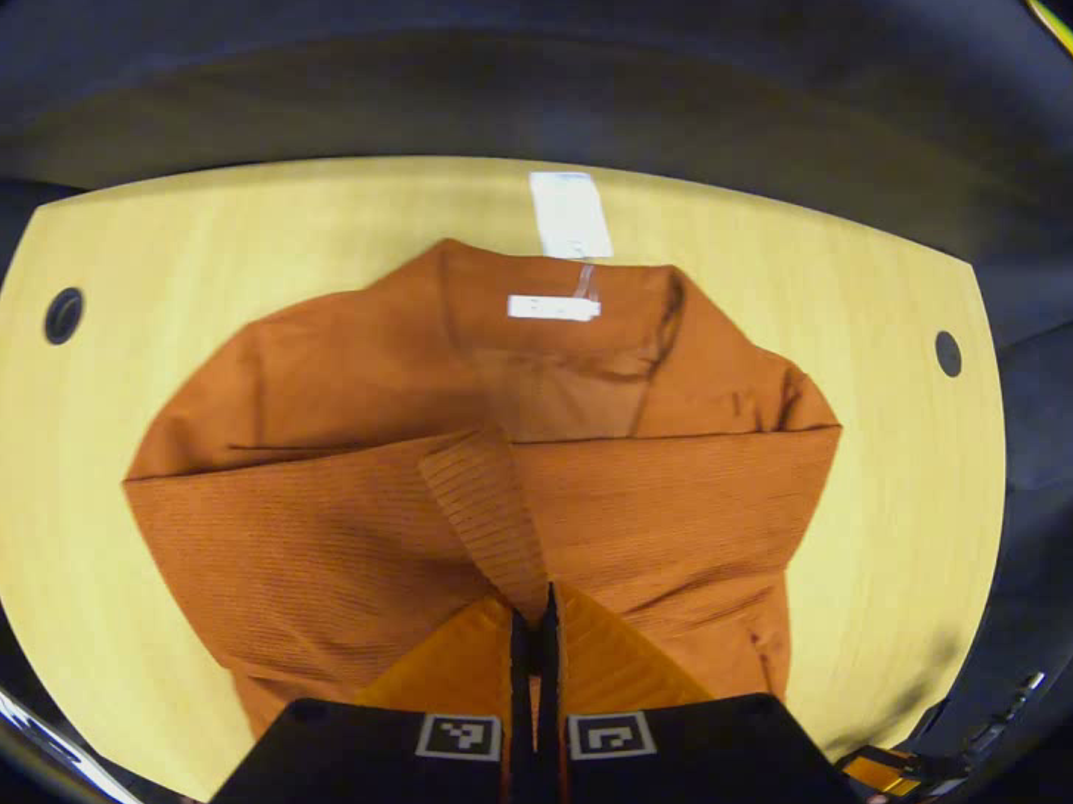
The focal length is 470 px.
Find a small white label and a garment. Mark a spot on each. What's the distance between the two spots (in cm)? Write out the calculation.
Small white label: at (546, 307), depth ≈ 31.1 cm
Garment: at (442, 418), depth ≈ 28.9 cm
Gap across the image ≈ 10.6 cm
Depth gap = 31.1 - 28.9 = 2.2 cm
Total distance = √(gap across the image² + depth gap²) = √(10.6² + 2.2²) = 10.8 cm
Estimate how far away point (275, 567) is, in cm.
22.9
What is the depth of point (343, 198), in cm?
30.5
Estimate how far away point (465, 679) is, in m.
0.09
